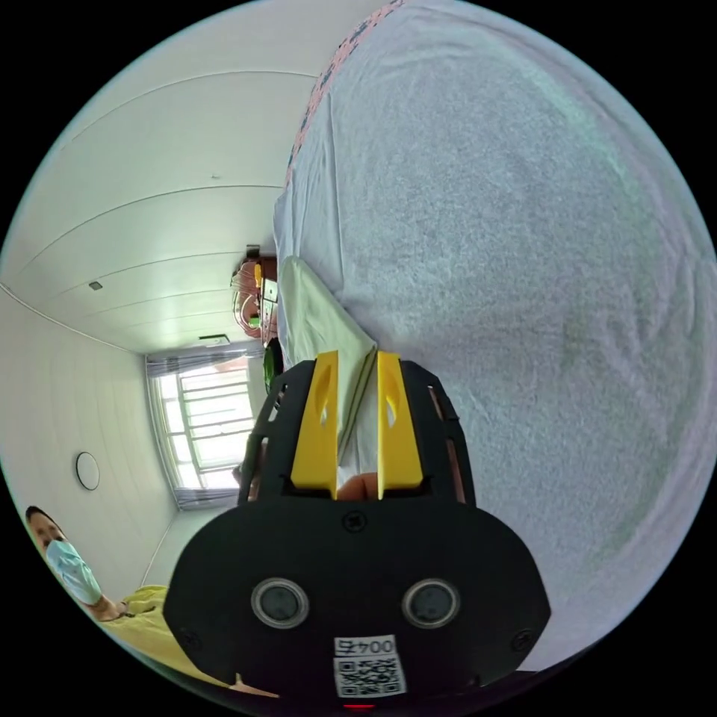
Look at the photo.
At what distance from the camera does pixel [431, 218] appear?
Close to 11.8cm.
At what distance from the camera does pixel [181, 335] appear?
Close to 224.6cm.
At what distance from the camera does pixel [346, 184] appear?
Close to 20.8cm.
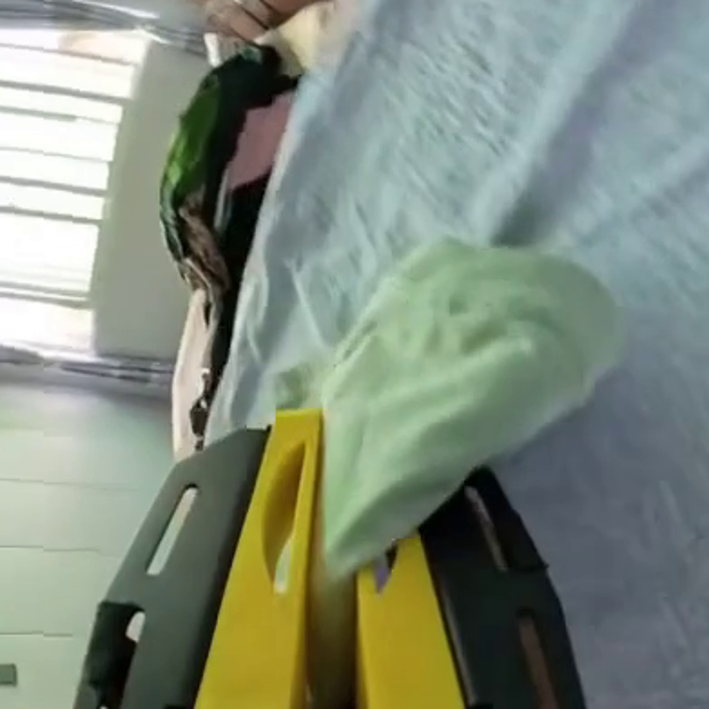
At what distance from the camera does pixel [98, 167] appear?
Close to 296.0cm.
At what distance from the camera does pixel [155, 459] appear?
Close to 318.2cm.
At what distance from the camera does pixel [93, 136] appear?
Close to 285.7cm.
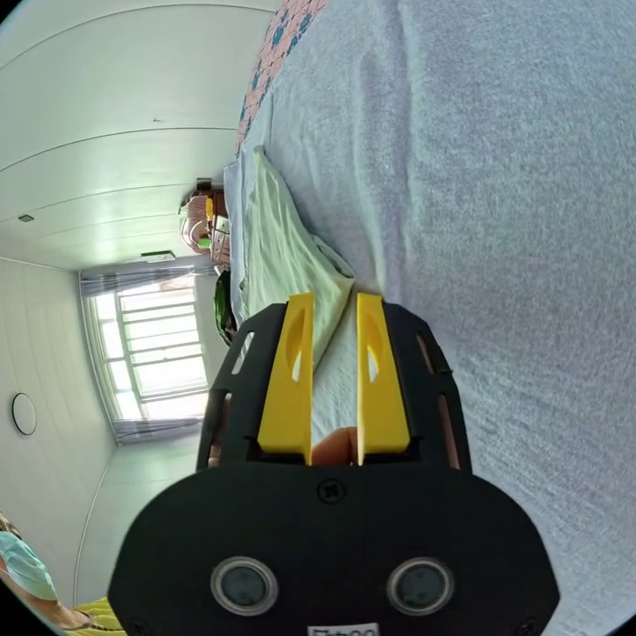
At what distance from the camera does pixel [230, 318] appear?
Close to 182.3cm.
At what distance from the camera does pixel [163, 211] appear?
Close to 157.3cm.
At what distance from the camera does pixel [428, 398] appear?
Close to 6.9cm.
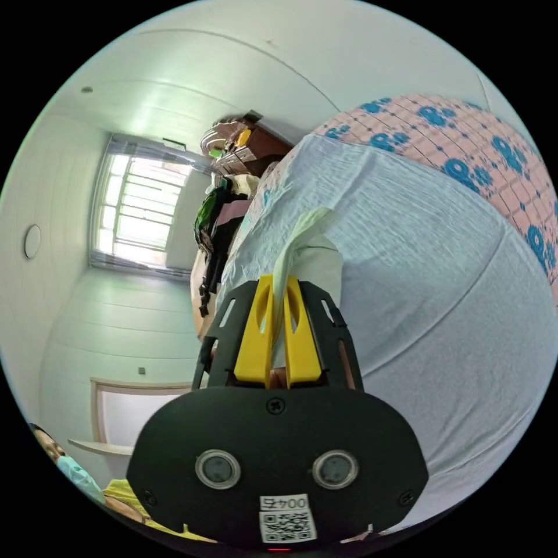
At what distance from the camera does pixel [147, 367] appear?
Close to 167.4cm.
At what distance from the camera does pixel [408, 329] appear?
Close to 20.3cm.
At what distance from the camera does pixel [394, 238] appear?
Close to 23.6cm.
